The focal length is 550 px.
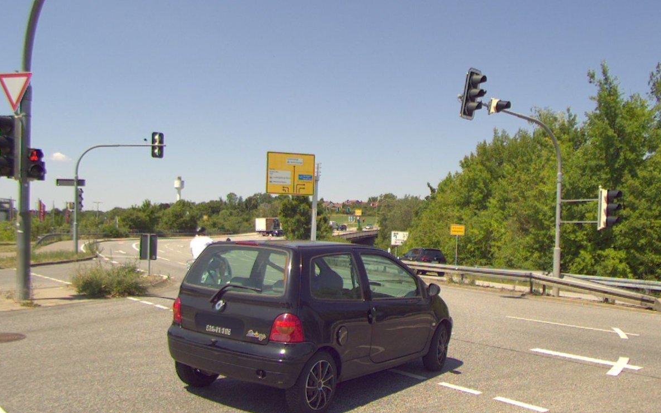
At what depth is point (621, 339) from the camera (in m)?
8.86

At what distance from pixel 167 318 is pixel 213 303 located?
53 cm

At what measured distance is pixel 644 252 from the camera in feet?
74.5

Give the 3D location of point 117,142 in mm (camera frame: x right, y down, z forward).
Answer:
(-11638, -3307, 30588)

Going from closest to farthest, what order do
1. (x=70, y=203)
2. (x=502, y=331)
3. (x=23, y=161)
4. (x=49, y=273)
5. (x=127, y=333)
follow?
(x=127, y=333)
(x=502, y=331)
(x=23, y=161)
(x=49, y=273)
(x=70, y=203)

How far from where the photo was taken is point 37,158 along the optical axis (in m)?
11.1

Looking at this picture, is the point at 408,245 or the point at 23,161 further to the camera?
the point at 408,245

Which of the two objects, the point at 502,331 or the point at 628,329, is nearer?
the point at 502,331

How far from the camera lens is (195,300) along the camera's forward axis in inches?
164

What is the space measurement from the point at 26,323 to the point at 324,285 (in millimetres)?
5778

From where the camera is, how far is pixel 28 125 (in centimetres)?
1114

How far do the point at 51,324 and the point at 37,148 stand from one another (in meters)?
4.34

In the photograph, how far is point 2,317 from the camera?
28.1 feet

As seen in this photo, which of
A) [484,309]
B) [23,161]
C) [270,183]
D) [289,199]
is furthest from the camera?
[289,199]

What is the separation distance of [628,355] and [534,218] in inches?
1035

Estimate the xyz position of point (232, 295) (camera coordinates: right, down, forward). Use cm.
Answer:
(-74, 65, 413)

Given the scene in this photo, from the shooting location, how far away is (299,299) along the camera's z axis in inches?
170

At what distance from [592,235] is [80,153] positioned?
86.0 ft

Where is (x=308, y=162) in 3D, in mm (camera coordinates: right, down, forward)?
(-1946, -3649, 48609)

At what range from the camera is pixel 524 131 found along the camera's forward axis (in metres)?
43.0

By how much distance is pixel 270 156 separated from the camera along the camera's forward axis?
47.8 m

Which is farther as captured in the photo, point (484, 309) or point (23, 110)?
point (484, 309)

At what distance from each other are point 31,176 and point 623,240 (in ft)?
80.0
